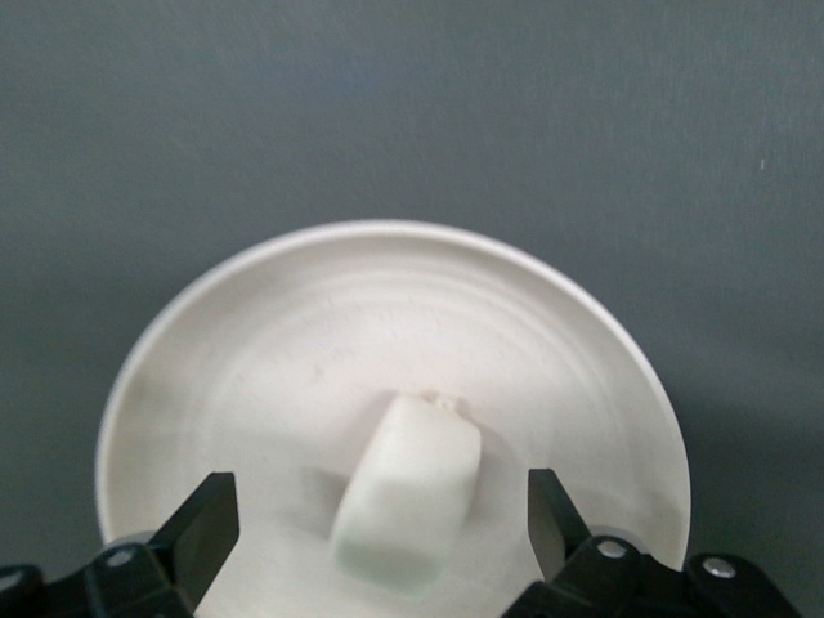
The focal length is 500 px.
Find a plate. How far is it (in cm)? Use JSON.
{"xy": [258, 336], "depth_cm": 18.2}
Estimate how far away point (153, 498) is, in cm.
18.6
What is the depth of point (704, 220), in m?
0.169
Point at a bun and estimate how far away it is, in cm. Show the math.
Location: (406, 493)
Opposite edges: (371, 579), (450, 406)
Apparent size = sqrt((450 - 371)^2 + (579 - 406)^2) = 190 px
True size ≈ 6.4 cm
Depth = focal length * true size / apparent size = 500 * 6.4 / 190 = 16.8 cm
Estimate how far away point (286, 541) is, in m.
0.200
